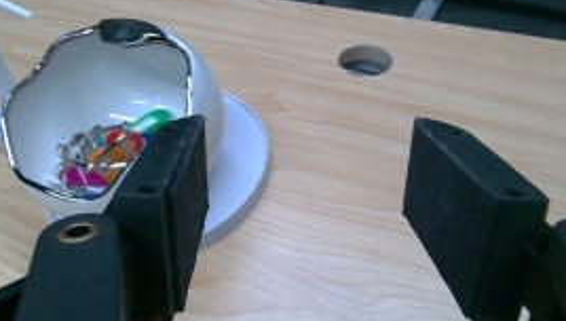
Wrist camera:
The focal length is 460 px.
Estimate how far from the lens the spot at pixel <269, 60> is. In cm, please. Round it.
~44 centimeters
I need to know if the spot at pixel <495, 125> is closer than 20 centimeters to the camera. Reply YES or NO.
NO
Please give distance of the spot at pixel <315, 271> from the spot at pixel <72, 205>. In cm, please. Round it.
~15 centimeters
